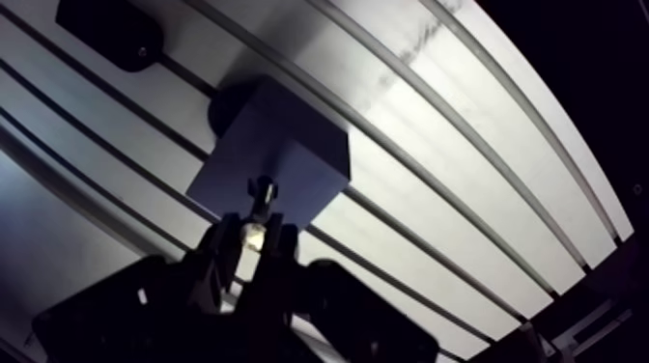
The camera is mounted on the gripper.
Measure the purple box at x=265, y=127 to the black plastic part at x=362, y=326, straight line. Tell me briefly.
12.9 cm

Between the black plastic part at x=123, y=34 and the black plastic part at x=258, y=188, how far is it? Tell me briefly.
16.1 cm or so.

